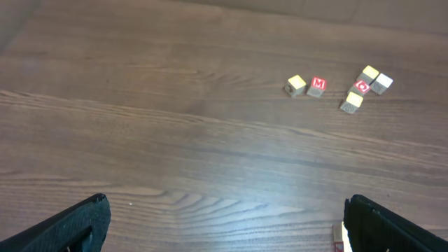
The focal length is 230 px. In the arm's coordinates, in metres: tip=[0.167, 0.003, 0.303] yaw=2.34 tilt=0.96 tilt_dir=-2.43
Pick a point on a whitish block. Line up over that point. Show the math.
Whitish block: at (296, 84)
Spot straight below the gripper: (208, 238)
Gap right in the picture ≈ 0.176 m
Gap up in the picture ≈ 0.301 m
Picture right, in the arm's axes = (cos(yaw), sin(yaw)) = (cos(2.34), sin(2.34)) = (-0.696, 0.718)
Picture up, in the arm's axes = (-sin(yaw), cos(yaw)) = (-0.718, -0.696)
Move = gap right × picture right + gap up × picture up = 0.176 × (-0.696, 0.718) + 0.301 × (-0.718, -0.696) = (-0.339, -0.083) m
New position = tip + move = (0.167, 0.003) + (-0.339, -0.083) = (-0.172, -0.080) m
Length of the move = √((-0.339)² + (-0.083)²) = 0.349 m
Lined up already (within 0.02 m)? 0.349 ≥ 0.02, so no
